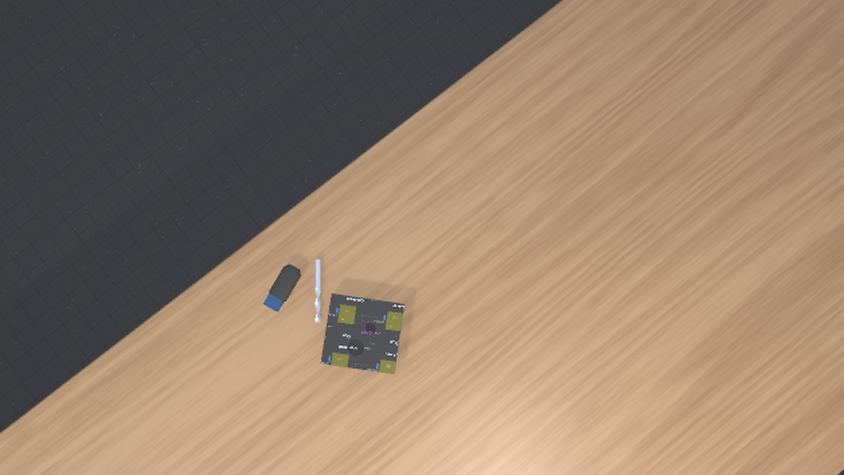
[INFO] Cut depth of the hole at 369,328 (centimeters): 0.8
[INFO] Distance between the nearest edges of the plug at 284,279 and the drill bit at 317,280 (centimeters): 1.7
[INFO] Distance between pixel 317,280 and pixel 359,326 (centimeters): 7.6
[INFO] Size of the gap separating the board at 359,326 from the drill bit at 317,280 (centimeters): 0.9
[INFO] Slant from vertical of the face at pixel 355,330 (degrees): 90
